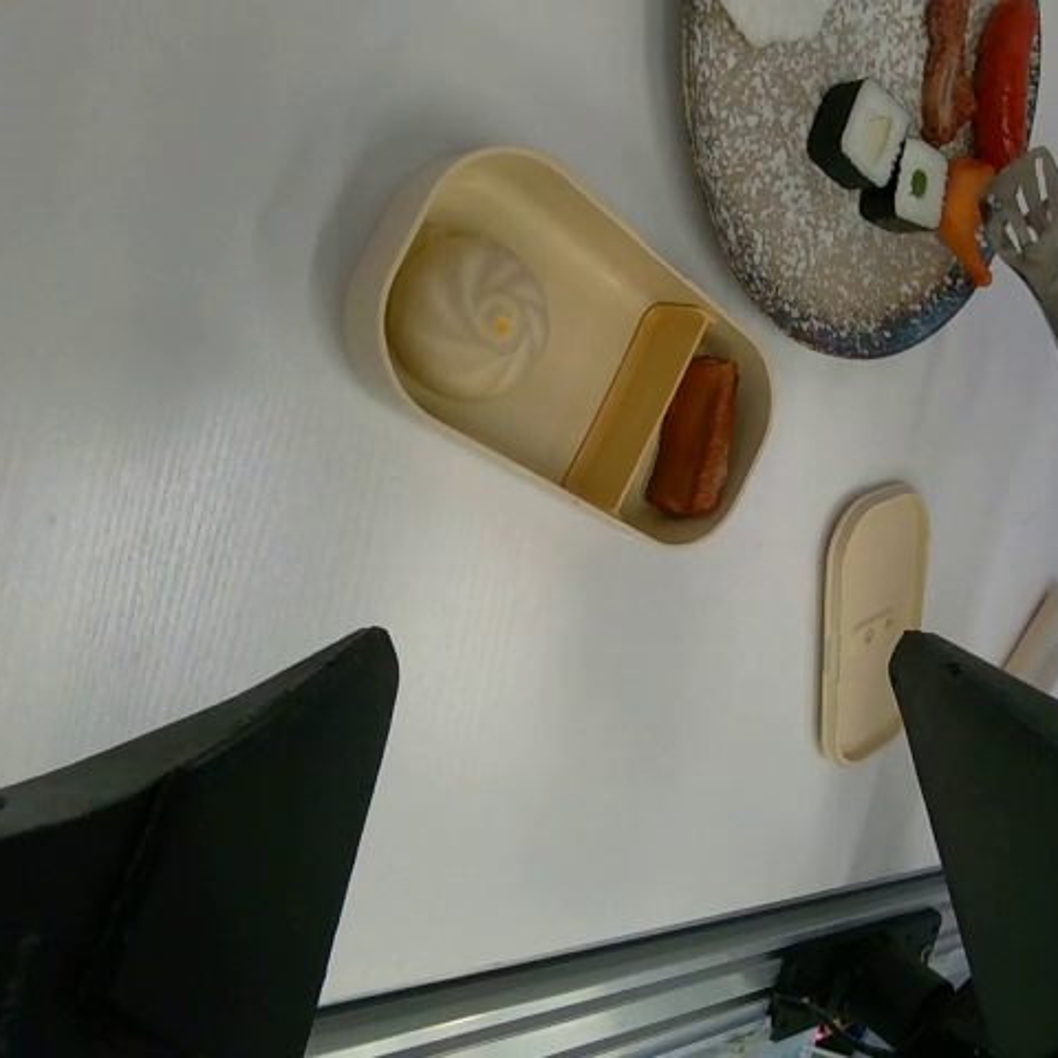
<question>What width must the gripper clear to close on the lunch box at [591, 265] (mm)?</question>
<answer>approx. 102 mm</answer>
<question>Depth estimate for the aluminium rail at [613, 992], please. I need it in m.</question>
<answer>approx. 0.49 m</answer>
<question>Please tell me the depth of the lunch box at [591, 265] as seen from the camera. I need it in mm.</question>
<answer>approx. 360 mm</answer>
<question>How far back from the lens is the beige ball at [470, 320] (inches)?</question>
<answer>approx. 12 in</answer>
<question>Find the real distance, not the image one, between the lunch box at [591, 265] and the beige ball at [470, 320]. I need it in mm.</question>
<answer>approx. 84 mm</answer>
